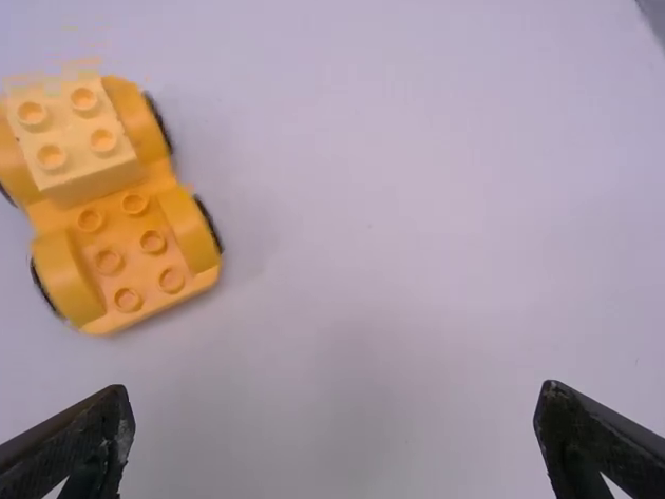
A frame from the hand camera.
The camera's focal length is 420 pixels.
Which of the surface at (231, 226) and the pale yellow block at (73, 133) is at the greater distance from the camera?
the surface at (231, 226)
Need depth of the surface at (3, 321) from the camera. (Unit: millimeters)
153mm
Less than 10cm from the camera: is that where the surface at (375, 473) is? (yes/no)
no
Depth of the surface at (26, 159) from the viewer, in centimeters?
13.2cm
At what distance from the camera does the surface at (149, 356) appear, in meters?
0.162m
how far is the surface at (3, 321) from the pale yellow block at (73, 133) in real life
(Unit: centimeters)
7.6cm
